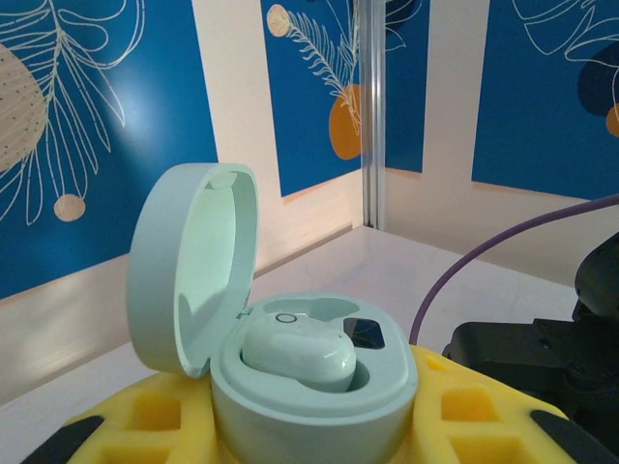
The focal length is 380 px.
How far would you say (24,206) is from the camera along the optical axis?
1.503 feet

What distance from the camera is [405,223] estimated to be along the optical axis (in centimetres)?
91.1

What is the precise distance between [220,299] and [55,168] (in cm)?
48.7

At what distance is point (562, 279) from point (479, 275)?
0.555 feet

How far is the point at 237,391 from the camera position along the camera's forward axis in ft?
0.20

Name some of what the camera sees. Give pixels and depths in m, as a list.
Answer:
- open charging case (311,404): 0.058 m

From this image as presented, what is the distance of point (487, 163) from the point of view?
28.67 inches

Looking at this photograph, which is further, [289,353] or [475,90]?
[475,90]

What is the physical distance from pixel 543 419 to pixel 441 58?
78.8 centimetres

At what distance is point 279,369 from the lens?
2.56 inches

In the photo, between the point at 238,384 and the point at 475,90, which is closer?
the point at 238,384

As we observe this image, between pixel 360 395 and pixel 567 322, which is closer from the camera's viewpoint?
pixel 360 395

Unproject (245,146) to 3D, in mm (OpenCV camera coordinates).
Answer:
(-112, -147, 659)

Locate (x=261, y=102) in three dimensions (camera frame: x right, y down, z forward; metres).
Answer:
(-0.085, -0.224, 0.663)

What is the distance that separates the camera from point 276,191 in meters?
0.73

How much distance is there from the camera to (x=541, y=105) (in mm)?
634

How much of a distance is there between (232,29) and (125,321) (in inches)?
19.02

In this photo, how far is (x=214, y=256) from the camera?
0.308 feet
